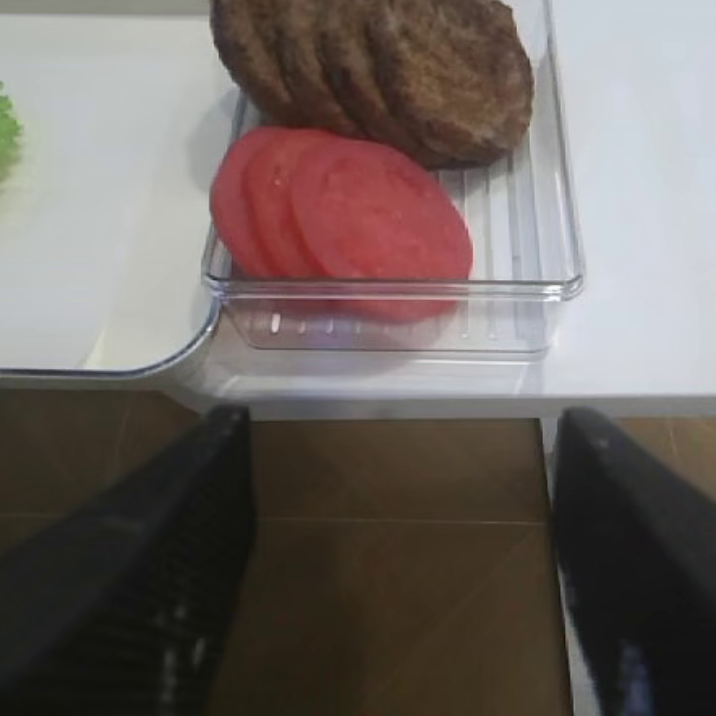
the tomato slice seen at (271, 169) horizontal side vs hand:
left
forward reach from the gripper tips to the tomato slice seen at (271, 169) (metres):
0.18
